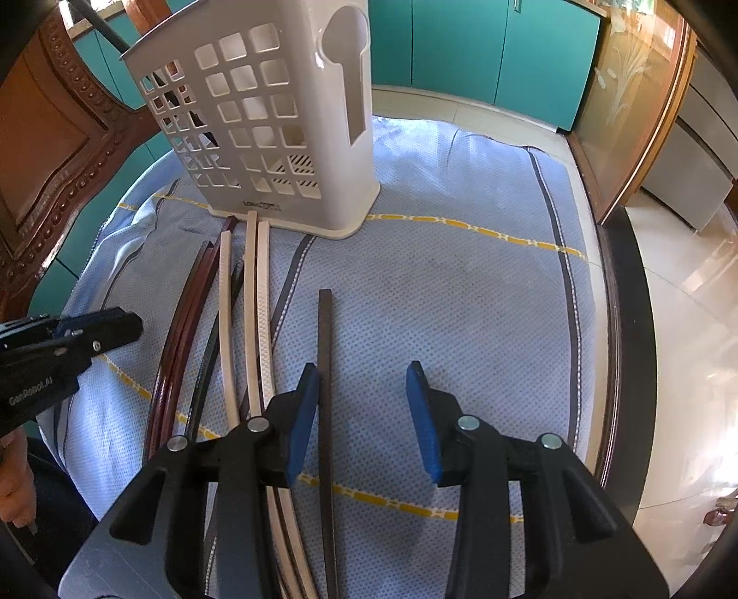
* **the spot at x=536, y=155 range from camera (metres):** 0.202
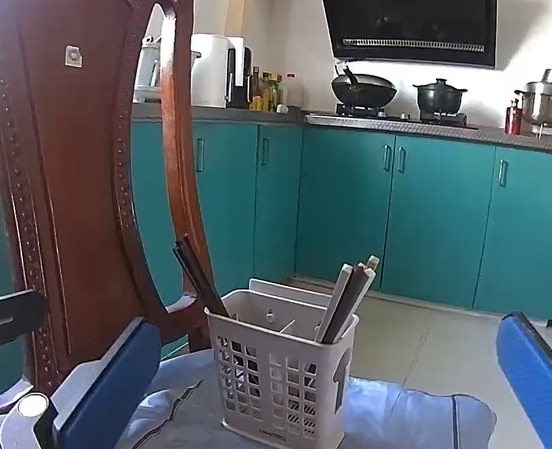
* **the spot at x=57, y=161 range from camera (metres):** 0.350
